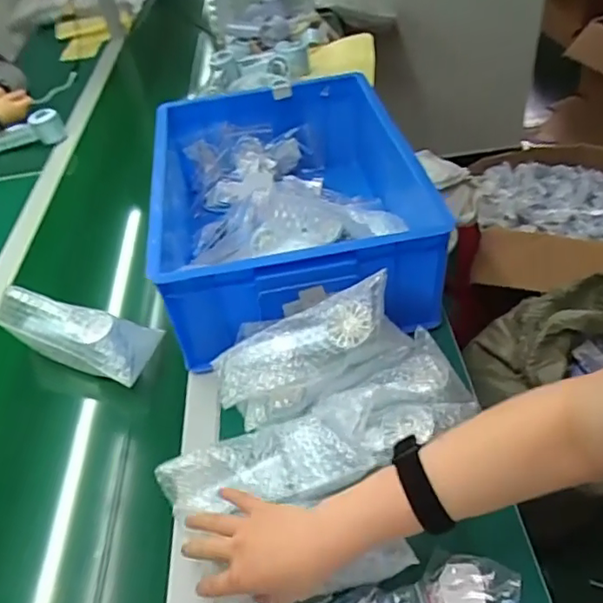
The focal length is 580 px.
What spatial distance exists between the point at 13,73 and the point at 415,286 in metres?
1.23

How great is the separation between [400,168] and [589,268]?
613mm

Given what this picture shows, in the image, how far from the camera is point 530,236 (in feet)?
4.57

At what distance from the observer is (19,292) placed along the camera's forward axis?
732mm

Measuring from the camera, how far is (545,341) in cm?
98.8

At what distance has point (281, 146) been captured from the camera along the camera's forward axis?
39.02 inches

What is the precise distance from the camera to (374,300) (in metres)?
0.59

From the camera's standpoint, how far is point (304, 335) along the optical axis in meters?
0.61

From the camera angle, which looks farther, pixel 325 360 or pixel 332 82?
pixel 332 82

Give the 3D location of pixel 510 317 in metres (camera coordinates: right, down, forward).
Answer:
(0.421, 0.032, 1.160)

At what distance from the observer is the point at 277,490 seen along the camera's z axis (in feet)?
1.71

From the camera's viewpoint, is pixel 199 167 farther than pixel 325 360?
Yes

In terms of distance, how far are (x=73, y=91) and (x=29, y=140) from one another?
0.34 meters

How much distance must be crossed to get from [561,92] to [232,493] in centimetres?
236.9

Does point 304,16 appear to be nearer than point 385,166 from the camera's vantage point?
No

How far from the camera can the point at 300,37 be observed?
1.33 metres

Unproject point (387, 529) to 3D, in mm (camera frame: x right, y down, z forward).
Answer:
(64, 170, 428)

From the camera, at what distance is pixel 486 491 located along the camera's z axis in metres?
0.41

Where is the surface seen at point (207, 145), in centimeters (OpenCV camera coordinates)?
(-15.8, -26.2, 96.8)

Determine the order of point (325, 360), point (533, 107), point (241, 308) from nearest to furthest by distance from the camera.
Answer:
point (325, 360) → point (241, 308) → point (533, 107)

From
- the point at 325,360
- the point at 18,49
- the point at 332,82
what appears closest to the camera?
the point at 325,360

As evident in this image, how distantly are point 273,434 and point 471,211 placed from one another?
0.79 meters

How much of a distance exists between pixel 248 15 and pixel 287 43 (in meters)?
0.17
